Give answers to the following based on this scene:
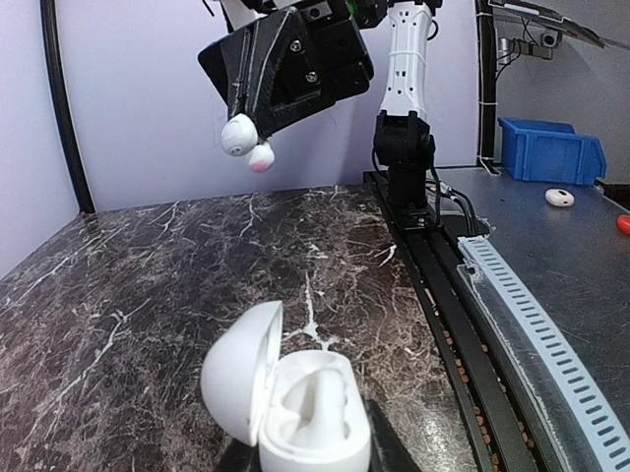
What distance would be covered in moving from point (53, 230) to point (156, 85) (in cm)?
42.6

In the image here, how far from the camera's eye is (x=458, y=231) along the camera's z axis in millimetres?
452

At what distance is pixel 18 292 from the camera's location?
408 millimetres

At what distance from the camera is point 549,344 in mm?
240

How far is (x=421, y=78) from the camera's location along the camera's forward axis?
1.452ft

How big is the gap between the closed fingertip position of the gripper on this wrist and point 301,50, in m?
0.17

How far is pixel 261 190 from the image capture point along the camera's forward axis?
75.8cm

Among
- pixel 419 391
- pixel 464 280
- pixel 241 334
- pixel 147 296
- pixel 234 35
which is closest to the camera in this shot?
pixel 241 334

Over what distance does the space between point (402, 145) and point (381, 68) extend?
0.29 metres

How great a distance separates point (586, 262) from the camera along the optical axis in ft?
1.10

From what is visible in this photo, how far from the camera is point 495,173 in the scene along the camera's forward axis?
0.67 metres

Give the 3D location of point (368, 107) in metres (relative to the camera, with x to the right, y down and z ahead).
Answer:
(0.132, -0.277, 0.679)

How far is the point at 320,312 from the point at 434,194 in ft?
1.10

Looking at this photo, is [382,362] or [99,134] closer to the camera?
[382,362]

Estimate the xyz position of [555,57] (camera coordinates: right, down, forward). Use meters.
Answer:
(0.689, -0.499, 0.665)

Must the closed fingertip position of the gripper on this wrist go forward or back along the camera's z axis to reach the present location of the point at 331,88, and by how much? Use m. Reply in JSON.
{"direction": "forward", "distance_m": 0.095}

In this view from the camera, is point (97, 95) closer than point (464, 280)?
No

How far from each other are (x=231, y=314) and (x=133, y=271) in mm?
200

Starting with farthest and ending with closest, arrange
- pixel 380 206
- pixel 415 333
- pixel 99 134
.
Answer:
1. pixel 99 134
2. pixel 380 206
3. pixel 415 333

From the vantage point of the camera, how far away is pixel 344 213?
54.7 centimetres

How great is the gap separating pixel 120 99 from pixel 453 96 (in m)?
0.77

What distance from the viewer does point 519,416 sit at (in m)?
0.20

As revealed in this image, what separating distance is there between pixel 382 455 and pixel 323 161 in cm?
70.3

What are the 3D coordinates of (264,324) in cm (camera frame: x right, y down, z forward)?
(-1.2, 2.4, 9.0)

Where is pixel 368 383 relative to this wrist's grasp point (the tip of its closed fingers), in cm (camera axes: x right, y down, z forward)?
(4.6, 6.2, 15.4)

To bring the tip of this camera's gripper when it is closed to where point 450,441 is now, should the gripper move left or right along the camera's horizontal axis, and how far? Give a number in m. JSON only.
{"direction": "right", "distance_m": 0.034}

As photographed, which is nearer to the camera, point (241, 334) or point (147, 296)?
point (241, 334)
